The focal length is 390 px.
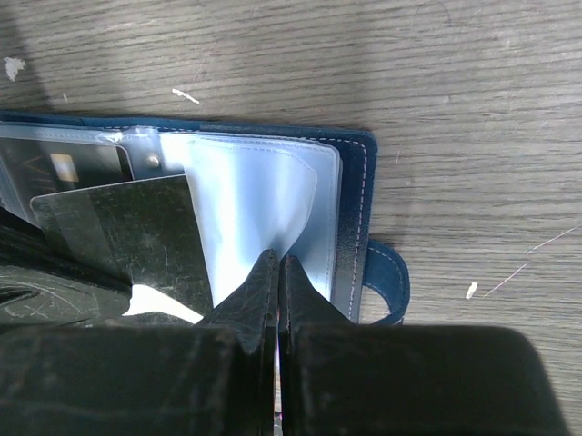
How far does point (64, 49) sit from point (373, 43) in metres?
0.102

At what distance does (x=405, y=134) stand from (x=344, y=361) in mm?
103

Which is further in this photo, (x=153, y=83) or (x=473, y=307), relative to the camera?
(x=473, y=307)

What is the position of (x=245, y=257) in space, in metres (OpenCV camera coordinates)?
(-0.018, 0.015, 0.151)

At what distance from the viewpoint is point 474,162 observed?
12.3 centimetres

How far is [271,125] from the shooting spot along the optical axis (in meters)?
0.130

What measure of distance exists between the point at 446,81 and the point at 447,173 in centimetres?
2.9

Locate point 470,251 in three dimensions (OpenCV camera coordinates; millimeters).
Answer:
(64, 12, 139)

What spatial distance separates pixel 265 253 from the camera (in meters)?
0.141

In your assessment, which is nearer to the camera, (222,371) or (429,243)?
(222,371)

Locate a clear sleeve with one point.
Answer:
(255, 195)

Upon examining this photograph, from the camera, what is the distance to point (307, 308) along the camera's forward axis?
0.091m

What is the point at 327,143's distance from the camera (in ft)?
0.413

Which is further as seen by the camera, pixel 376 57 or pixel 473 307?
pixel 473 307

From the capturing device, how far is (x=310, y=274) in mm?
149

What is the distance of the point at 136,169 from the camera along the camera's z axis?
141 millimetres

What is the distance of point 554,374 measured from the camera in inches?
6.36

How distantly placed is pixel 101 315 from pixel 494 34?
0.544ft
